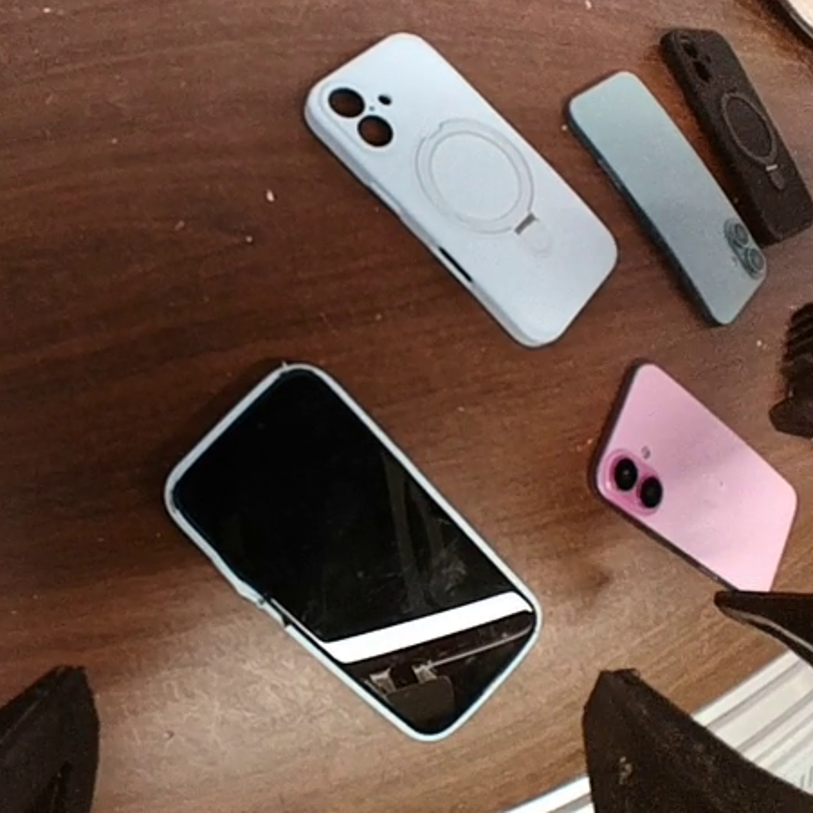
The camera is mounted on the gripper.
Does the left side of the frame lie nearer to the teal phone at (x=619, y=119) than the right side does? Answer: no
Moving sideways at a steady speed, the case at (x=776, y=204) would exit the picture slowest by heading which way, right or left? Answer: left
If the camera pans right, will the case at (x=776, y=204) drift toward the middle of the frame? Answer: yes
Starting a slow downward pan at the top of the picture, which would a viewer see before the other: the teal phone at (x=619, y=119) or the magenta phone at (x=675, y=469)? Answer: the teal phone
